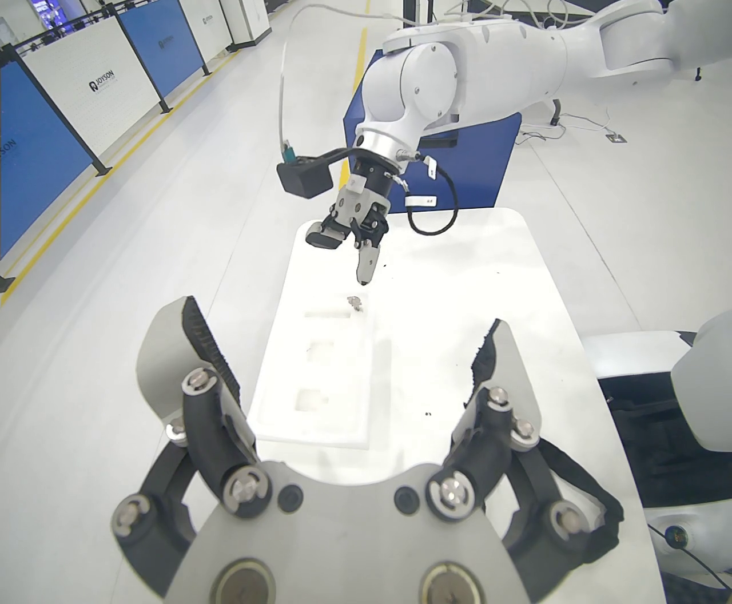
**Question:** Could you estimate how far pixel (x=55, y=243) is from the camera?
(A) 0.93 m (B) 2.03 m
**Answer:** B

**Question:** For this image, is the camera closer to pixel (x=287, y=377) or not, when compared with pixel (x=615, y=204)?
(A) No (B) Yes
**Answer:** B

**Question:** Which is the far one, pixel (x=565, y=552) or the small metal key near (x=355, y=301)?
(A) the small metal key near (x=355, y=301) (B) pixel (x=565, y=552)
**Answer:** A

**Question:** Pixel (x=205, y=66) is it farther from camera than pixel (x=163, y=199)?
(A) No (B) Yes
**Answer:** B

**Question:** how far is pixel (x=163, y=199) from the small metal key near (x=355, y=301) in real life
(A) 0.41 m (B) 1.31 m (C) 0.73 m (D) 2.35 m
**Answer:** D

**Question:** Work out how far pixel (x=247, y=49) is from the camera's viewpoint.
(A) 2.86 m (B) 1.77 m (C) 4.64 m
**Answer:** C

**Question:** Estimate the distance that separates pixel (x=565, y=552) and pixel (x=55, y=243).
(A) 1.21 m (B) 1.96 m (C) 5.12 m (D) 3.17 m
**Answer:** D

